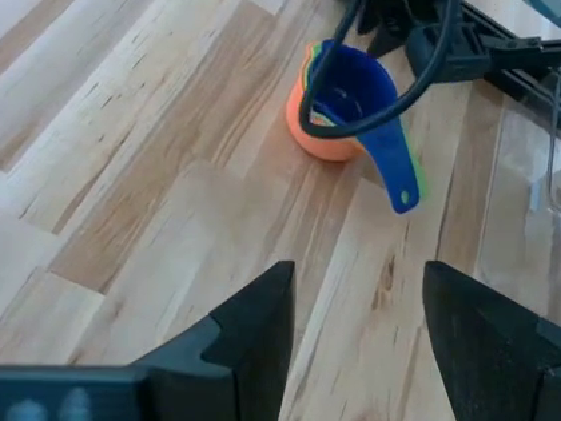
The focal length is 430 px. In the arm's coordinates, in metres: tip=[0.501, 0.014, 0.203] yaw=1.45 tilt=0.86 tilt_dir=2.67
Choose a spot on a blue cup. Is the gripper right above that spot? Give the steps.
Blue cup: pixel (349, 88)
Spot straight below the gripper: (223, 363)
Gap right in the image: about 0.071 m
Gap up in the image: about 0.210 m
Image right, in the arm's axes = (cos(yaw), sin(yaw)) = (cos(1.45), sin(1.45)) = (0.121, 0.993)
Image up, in the arm's axes = (-sin(yaw), cos(yaw)) = (-0.993, 0.121)
Move = gap right * image right + gap up * image up = 0.071 * (0.121, 0.993) + 0.210 * (-0.993, 0.121) = (-0.200, 0.096) m
Target = tip + move = (0.501, 0.014) + (-0.200, 0.096) = (0.301, 0.110) m
Distance to move = sqrt((-0.200)^2 + 0.096^2) = 0.222 m
Lined up (within 0.02 m)? 0.222 >= 0.02, so no
